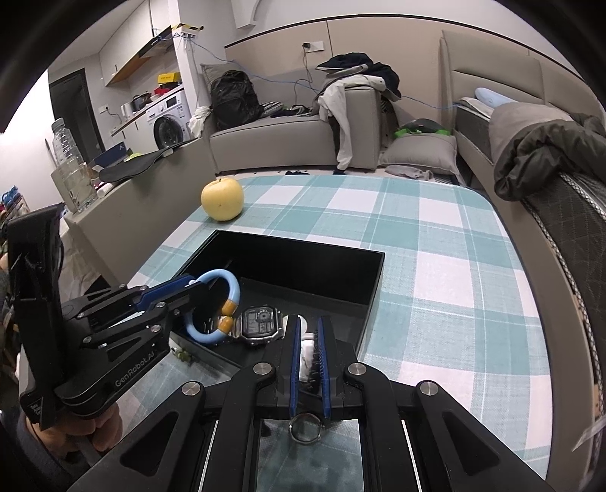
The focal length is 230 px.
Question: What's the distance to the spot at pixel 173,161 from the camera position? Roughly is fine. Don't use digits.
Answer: sixteen inches

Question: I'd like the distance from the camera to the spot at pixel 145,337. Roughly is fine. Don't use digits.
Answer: four inches

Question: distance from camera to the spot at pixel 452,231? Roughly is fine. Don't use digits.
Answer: eleven inches

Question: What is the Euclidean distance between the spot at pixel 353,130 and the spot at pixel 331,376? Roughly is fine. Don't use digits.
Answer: fifty-one inches

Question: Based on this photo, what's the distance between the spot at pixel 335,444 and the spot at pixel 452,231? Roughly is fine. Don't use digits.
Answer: twelve inches

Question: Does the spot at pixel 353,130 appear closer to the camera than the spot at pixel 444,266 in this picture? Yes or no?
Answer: no

